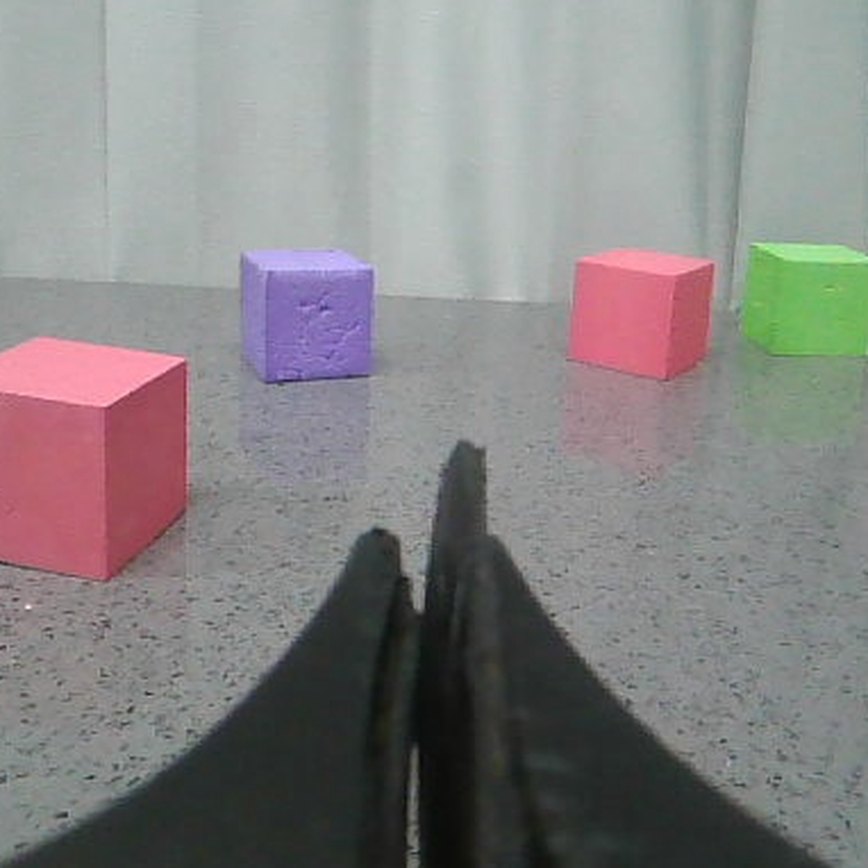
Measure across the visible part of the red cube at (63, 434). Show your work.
True span ≈ 8.3 cm
Edge pixels: (63, 341), (63, 571)
Span in pixels = 571 − 341 = 230 px
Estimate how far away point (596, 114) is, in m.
0.76
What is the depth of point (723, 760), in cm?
29.0
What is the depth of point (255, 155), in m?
0.77
